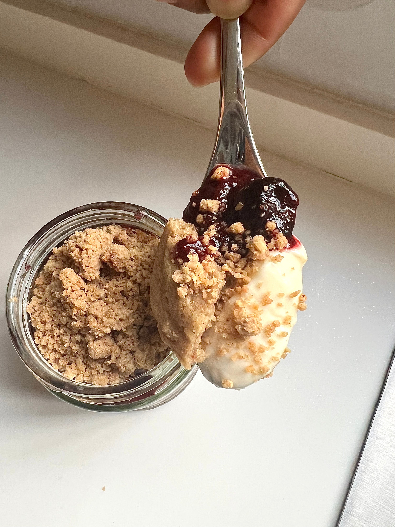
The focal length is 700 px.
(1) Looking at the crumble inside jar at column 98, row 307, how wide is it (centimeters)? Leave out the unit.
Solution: 6
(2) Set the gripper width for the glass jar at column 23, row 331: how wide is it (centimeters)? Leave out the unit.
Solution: 8
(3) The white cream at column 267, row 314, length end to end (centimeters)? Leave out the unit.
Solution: 5
